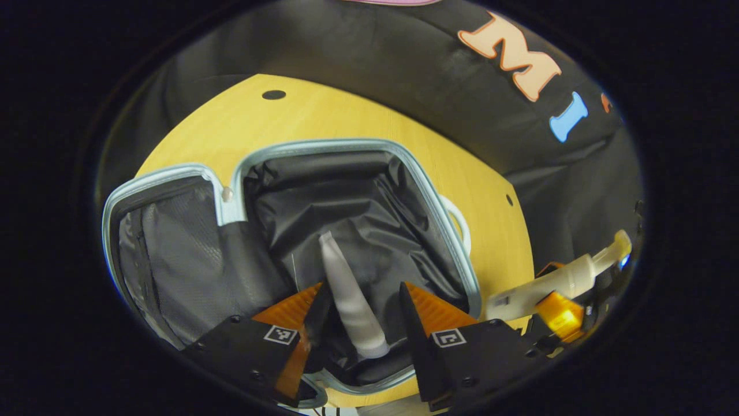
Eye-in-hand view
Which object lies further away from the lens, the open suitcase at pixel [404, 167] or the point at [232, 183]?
open suitcase at pixel [404, 167]
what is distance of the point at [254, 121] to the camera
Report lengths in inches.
10.0
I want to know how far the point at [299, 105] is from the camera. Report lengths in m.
0.320
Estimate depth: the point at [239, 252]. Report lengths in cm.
11.6
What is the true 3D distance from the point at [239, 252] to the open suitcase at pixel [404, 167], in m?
0.237
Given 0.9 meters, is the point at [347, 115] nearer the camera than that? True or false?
True
